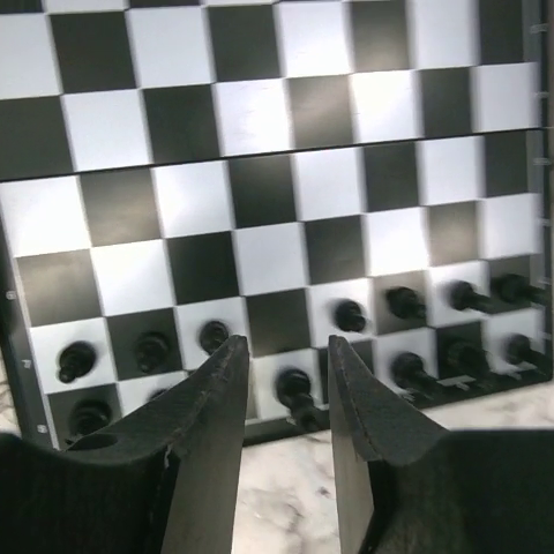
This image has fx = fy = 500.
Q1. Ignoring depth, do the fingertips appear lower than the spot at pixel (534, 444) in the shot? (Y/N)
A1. N.

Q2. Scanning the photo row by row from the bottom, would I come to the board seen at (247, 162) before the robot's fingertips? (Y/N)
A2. N.

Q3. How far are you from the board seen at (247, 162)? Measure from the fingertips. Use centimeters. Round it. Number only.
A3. 11

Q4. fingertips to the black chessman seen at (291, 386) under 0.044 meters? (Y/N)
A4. N.

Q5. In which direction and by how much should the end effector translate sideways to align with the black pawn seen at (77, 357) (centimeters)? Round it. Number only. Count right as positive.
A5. -10

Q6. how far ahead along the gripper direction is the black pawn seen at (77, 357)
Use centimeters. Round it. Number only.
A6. 4

